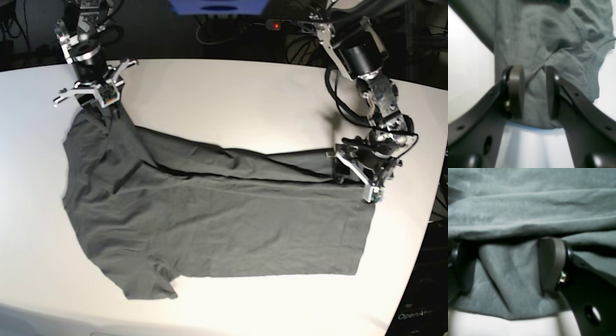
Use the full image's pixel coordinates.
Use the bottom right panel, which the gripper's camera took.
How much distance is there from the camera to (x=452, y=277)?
2.94 inches

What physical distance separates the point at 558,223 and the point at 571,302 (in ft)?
0.190

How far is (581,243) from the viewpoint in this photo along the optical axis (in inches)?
4.39

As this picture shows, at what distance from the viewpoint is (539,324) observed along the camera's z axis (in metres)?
0.109

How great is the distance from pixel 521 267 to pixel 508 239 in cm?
2.5

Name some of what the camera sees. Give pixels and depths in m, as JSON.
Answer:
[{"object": "T-shirt", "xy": [521, 214], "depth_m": 0.104}]

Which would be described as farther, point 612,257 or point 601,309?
point 612,257

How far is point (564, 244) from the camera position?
0.083 metres

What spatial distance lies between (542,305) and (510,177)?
4.72 inches

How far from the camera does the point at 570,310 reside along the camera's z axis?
4.31 inches

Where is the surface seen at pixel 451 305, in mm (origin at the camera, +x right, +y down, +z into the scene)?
(-64, 43, 92)

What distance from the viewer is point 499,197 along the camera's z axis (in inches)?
3.93

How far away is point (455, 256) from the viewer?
2.84 inches

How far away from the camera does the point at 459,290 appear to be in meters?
0.083

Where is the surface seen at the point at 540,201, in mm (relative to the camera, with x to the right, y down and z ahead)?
(6, -42, 108)

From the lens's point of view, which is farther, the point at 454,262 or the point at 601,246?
the point at 601,246

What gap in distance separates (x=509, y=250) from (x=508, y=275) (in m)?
0.020
